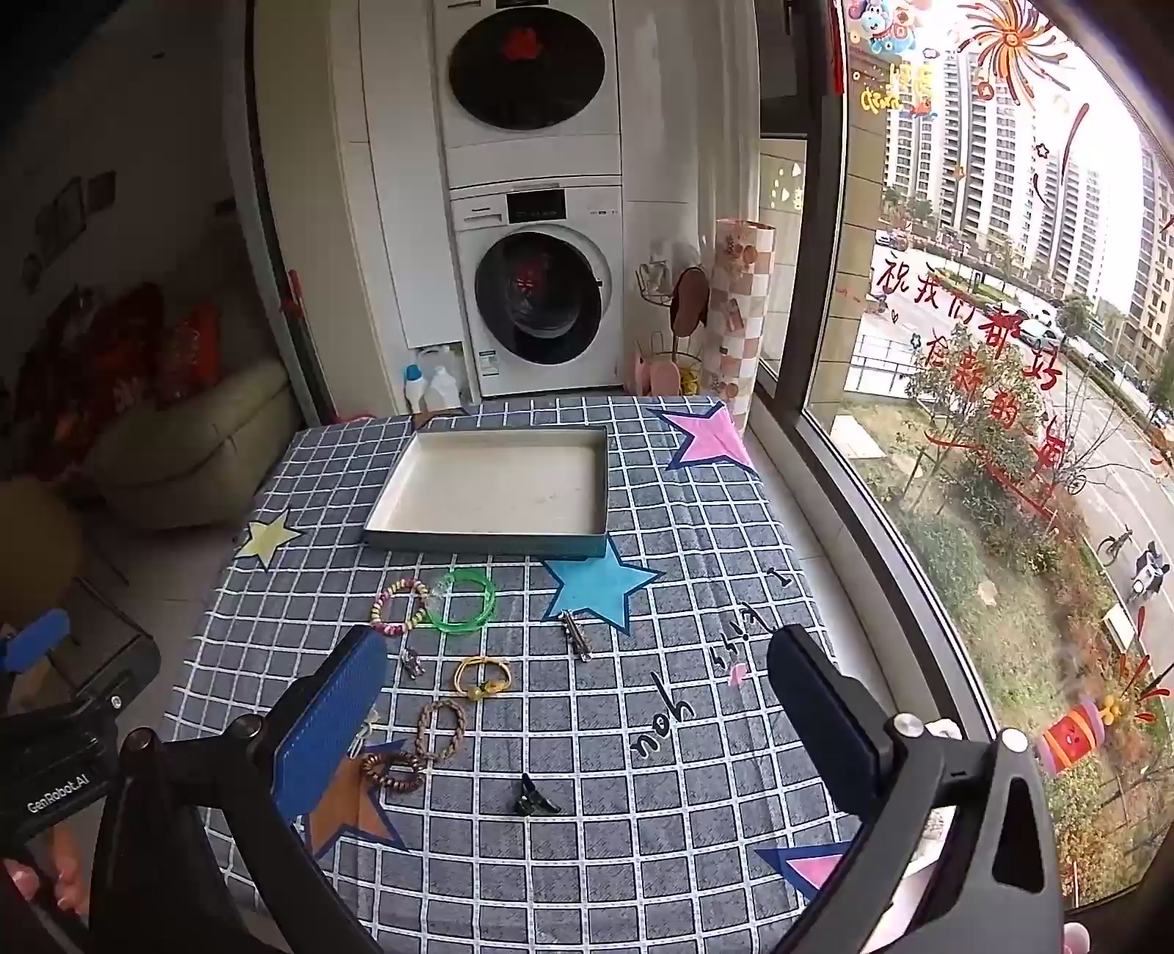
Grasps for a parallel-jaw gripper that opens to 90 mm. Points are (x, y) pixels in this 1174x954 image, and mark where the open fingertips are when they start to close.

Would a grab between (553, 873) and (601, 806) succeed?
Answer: No

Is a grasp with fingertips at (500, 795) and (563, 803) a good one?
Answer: Yes

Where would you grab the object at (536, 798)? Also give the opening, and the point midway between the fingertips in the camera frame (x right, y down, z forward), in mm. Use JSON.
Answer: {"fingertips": [[506, 796], [555, 798]], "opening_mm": 39, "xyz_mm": [-35, 239, 306]}

